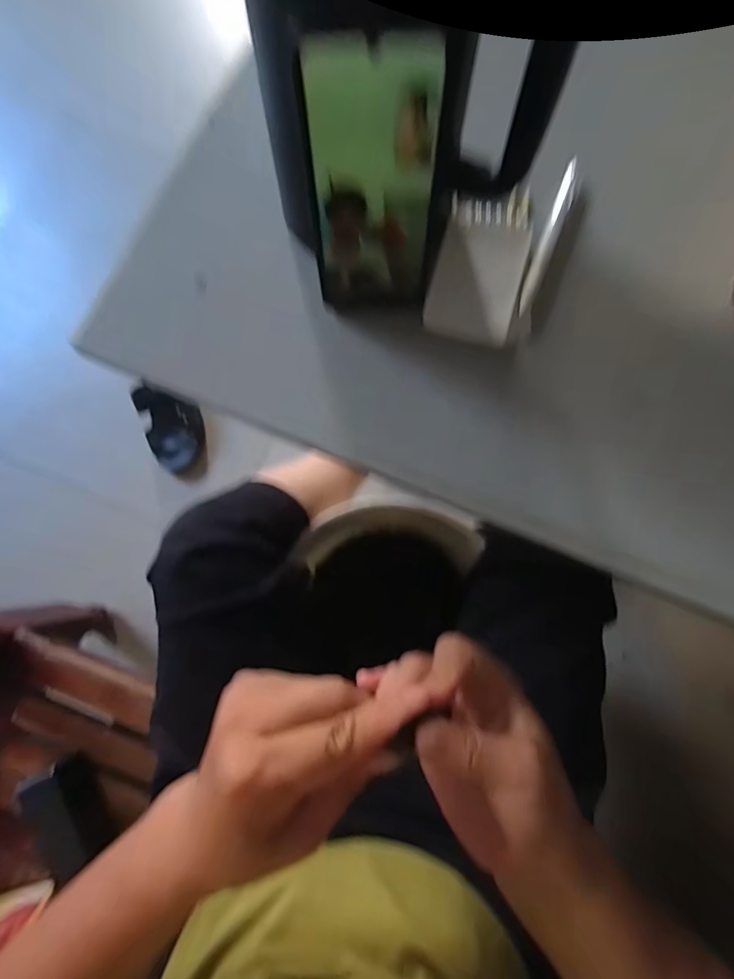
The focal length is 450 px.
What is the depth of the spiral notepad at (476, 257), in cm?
35.8
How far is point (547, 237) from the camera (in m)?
0.357
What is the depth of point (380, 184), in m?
0.274
